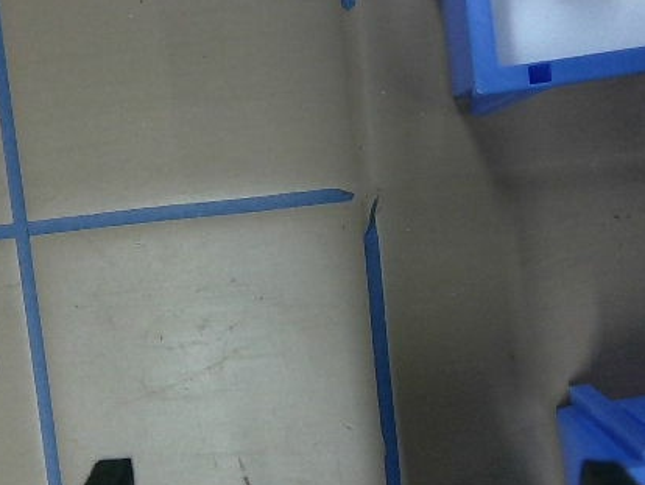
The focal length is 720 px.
1. How far is the spot at pixel (178, 448) from me, looking through this camera? (in mm) Tell me briefly.
I'd say 502 millimeters.
2. How far from the camera would you say the spot at pixel (525, 78) is? (in mm) Tell me briefly.
The spot at pixel (525, 78) sits about 346 millimeters away.
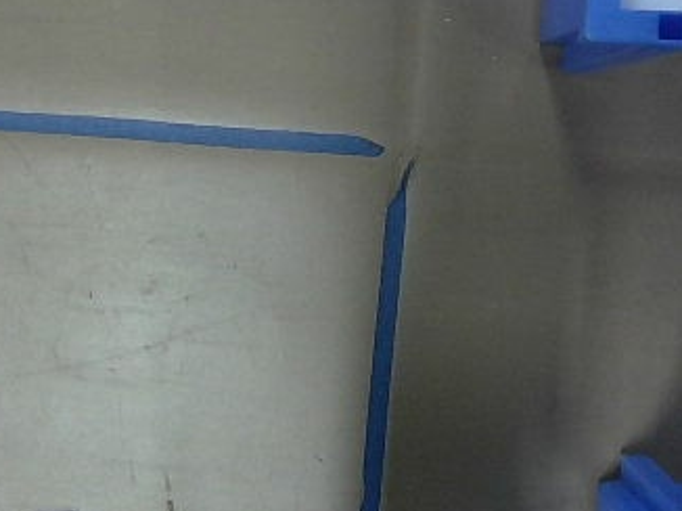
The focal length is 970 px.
3. How far is the spot at pixel (425, 183) from me, looking through this camera? (in mm) Tell me briefly.
I'd say 479 millimeters.
4. How far from the camera would you say the spot at pixel (503, 424) is? (in mm) Tell me briefly.
The spot at pixel (503, 424) sits about 493 millimeters away.
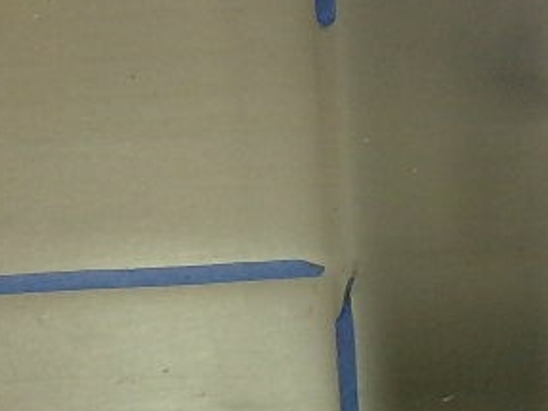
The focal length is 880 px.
5. How far is the spot at pixel (497, 306) from me, looking through this camera? (in mm) Tell me briefly.
I'd say 448 millimeters.
6. How far from the camera would you say the spot at pixel (323, 291) is? (in mm) Tell me briefly.
The spot at pixel (323, 291) sits about 457 millimeters away.
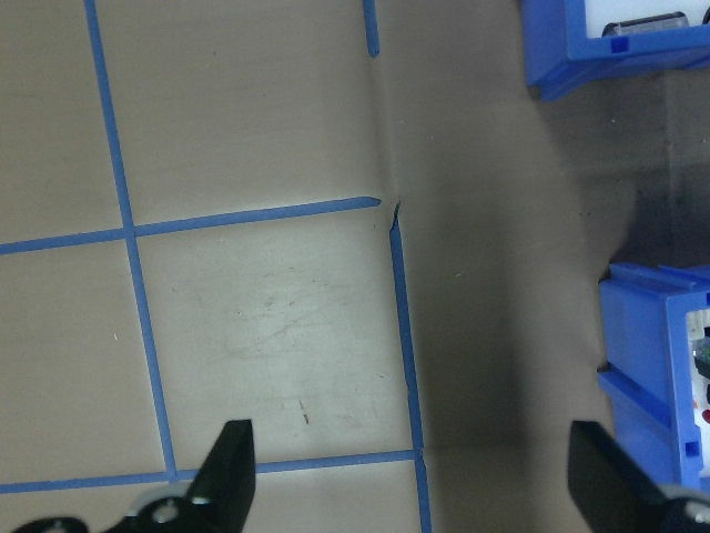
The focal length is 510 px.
7. How far is the spot at pixel (171, 146) from me, looking through this camera? (in mm) Tell me briefly.
I'd say 457 millimeters.
8. How far from the camera would you say the spot at pixel (585, 389) is? (in mm) Tell me briefly.
The spot at pixel (585, 389) sits about 461 millimeters away.
